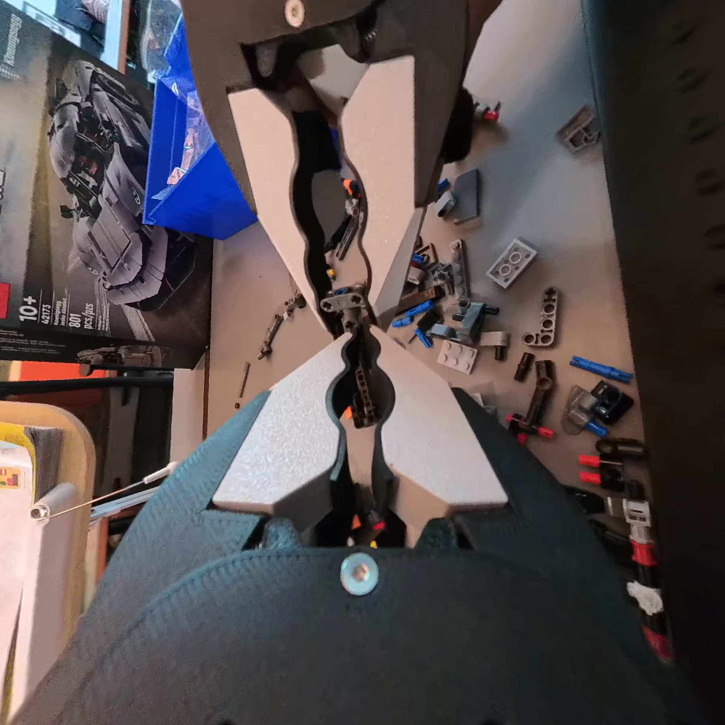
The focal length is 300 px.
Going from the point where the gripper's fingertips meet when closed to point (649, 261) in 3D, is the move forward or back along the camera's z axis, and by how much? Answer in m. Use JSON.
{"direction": "back", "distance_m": 0.027}

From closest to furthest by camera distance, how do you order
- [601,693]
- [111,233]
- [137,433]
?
[601,693] → [111,233] → [137,433]

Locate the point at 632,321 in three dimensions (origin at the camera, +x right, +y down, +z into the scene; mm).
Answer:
(116, -18, 131)

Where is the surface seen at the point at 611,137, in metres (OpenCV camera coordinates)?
(0.114, -0.103, 0.139)

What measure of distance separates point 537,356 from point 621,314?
40 millimetres

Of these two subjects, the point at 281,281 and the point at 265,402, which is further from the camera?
the point at 281,281

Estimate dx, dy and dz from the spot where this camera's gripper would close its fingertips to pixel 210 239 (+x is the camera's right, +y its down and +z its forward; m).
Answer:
(-0.251, -0.188, 0.352)

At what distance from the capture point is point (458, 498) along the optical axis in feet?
0.211

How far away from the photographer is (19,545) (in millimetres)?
231

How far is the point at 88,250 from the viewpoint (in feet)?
1.276

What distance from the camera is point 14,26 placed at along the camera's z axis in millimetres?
356

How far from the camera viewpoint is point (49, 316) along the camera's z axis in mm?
359

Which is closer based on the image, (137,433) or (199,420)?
(199,420)

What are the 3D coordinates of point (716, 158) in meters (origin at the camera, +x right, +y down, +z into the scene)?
(0.131, -0.075, 0.112)

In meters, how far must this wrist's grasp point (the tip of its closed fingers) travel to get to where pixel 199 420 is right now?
0.443

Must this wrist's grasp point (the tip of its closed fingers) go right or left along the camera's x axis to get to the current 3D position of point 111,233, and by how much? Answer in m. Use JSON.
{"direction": "left", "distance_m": 0.336}

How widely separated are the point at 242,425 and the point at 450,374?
0.490 feet

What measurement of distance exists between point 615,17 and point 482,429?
20.1 cm

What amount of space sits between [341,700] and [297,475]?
0.122ft

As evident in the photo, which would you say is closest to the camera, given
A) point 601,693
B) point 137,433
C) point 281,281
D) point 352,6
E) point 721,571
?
point 601,693

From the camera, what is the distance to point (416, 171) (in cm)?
10.4

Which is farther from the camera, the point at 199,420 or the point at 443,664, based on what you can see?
the point at 199,420

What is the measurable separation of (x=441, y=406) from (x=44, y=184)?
538mm

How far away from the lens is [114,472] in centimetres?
108.8

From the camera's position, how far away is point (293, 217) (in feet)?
0.415

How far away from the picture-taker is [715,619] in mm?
105

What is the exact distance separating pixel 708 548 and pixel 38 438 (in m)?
0.390
